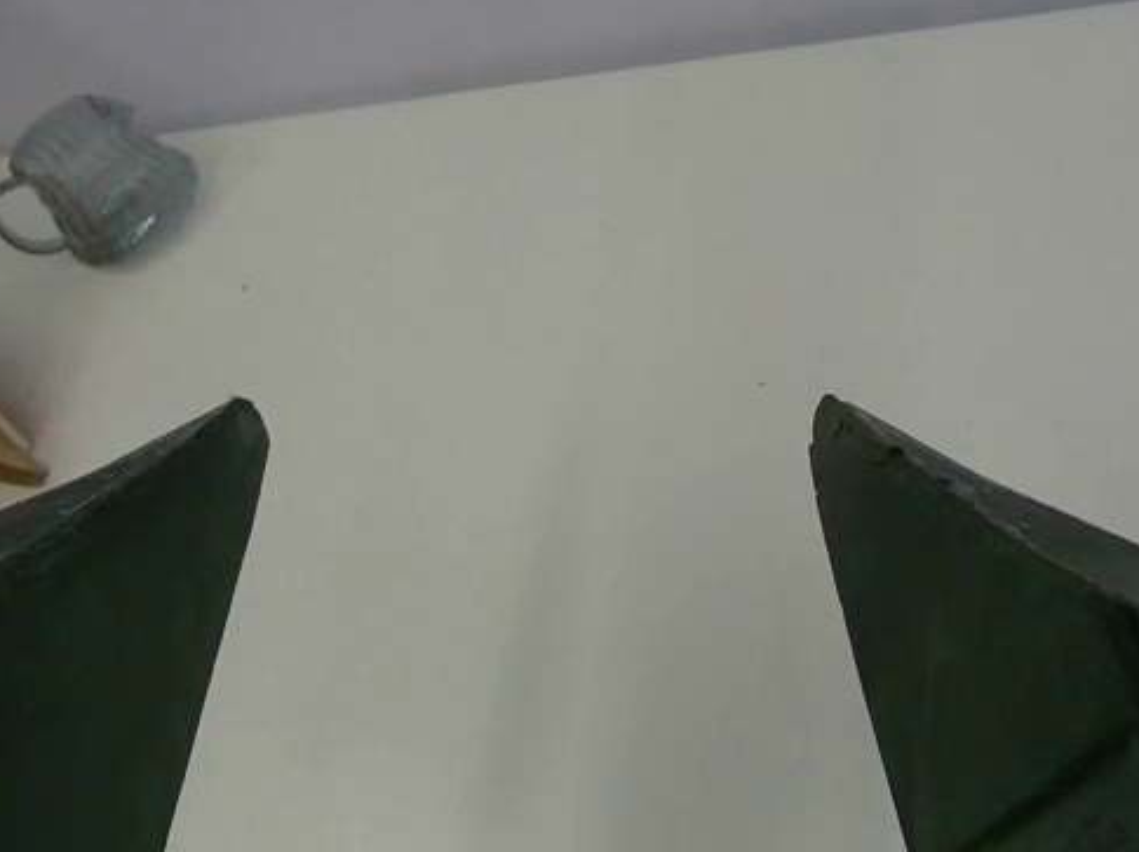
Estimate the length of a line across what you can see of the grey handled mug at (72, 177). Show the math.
Real size ≈ 10.6 cm
Opposite edges: (22, 134), (144, 240)
Size in the image = √((144 - 22)² + (240 - 134)²) = 162 px
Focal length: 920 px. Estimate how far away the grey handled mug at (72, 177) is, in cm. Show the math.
Depth = focal length · real size / size in the image = 920 · 10.6 / 162 = 60.2 cm
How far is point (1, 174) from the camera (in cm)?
82.8
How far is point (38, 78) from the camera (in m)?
0.751
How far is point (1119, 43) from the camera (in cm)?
46.2
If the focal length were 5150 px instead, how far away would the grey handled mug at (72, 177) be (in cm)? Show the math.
Depth = focal length · real size / size in the image = 5150 · 10.6 / 162 = 337.0 cm
